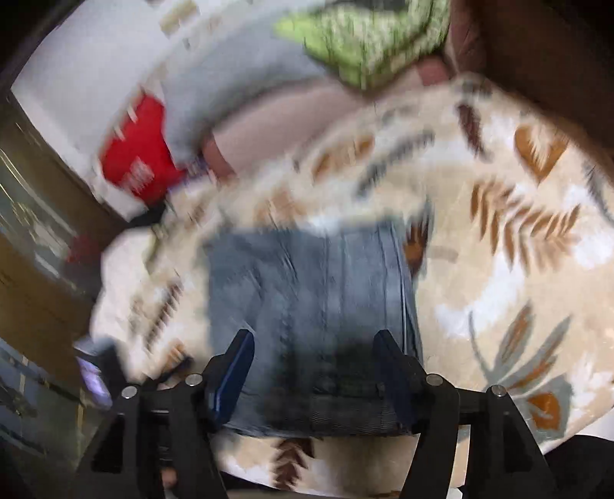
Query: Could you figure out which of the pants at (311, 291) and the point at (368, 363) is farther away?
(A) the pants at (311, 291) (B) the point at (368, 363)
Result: A
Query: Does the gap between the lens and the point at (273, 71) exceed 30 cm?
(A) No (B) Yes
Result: B
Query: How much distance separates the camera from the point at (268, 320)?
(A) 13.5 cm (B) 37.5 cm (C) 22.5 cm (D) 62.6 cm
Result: C
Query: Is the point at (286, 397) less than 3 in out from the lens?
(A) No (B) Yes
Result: A
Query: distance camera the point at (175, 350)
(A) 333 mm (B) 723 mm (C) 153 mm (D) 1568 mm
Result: A
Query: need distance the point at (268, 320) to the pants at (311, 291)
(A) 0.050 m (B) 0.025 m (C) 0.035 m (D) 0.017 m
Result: A
